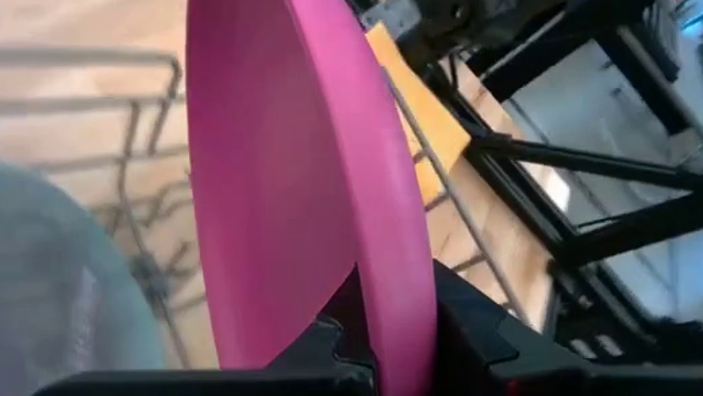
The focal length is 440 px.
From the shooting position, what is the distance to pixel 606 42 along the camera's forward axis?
1.043 metres

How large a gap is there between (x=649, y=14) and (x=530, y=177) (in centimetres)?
64.6

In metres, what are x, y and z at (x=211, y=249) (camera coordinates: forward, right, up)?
(0.223, -0.071, -0.026)

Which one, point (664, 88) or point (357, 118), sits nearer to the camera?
point (357, 118)

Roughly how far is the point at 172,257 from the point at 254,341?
162 millimetres

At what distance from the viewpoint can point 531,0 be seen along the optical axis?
0.450m

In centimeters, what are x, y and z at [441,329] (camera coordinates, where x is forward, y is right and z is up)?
(7.5, 1.6, -2.3)

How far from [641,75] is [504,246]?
753 millimetres

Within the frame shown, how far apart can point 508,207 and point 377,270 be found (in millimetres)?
629

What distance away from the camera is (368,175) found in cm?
7.1

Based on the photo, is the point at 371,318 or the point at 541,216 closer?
the point at 371,318

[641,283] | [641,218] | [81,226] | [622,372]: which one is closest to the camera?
[622,372]

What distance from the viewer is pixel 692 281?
3262 millimetres

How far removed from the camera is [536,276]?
0.619 meters

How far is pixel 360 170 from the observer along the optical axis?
7.0 cm

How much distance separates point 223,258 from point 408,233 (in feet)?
0.539

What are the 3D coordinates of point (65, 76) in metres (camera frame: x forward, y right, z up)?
(0.342, -0.223, 0.095)

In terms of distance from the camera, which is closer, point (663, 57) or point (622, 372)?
point (622, 372)

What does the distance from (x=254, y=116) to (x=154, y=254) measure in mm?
189

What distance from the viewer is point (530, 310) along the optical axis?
57.5 cm

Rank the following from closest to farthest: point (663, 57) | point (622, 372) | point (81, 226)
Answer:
point (622, 372)
point (81, 226)
point (663, 57)

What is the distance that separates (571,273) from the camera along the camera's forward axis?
2.250ft

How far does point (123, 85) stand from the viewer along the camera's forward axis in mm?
368
